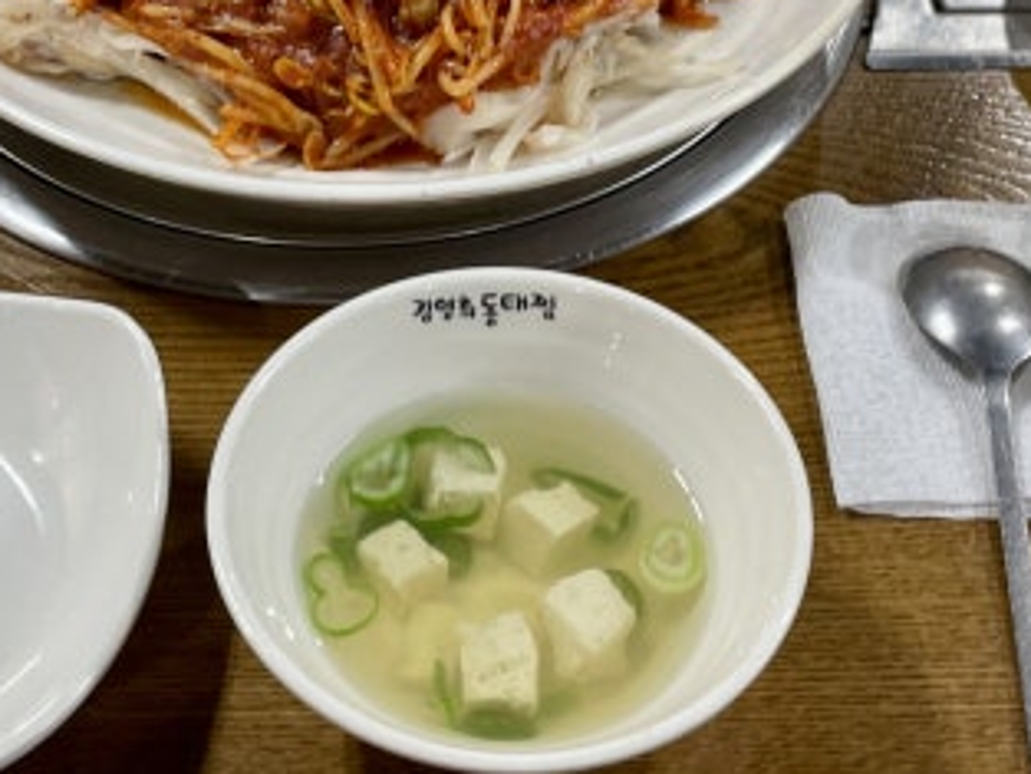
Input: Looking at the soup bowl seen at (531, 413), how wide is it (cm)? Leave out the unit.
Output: 12.7
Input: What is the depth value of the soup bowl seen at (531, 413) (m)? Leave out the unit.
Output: 0.450
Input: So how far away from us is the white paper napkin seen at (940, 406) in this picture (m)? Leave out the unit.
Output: 0.475
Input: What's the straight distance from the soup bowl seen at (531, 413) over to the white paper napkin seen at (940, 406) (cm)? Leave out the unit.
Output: 10.0
